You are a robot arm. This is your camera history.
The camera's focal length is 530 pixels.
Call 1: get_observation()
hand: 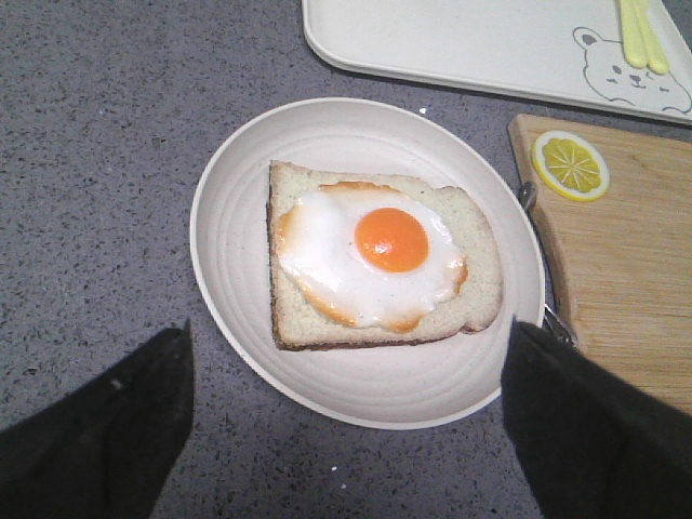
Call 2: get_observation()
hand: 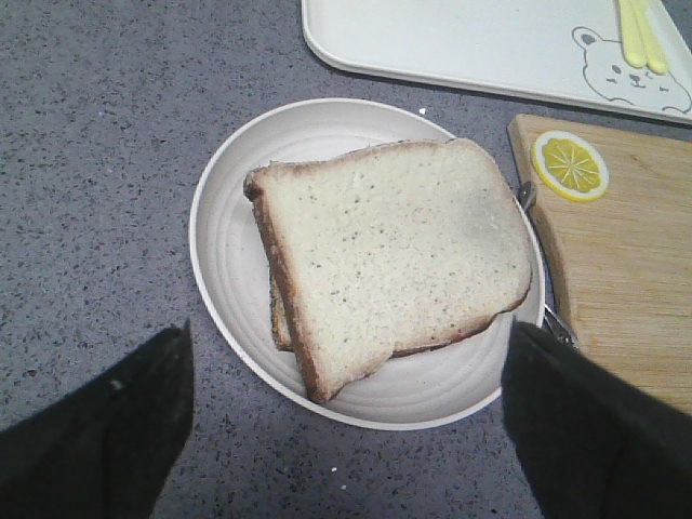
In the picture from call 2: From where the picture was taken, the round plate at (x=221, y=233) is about 11.1 inches away.
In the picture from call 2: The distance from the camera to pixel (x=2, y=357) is 9.1 inches.
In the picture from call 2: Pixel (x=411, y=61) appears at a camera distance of 16.0 inches.
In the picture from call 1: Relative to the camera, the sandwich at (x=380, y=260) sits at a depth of 11.0 inches.
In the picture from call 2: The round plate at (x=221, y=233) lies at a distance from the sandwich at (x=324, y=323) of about 3.2 inches.
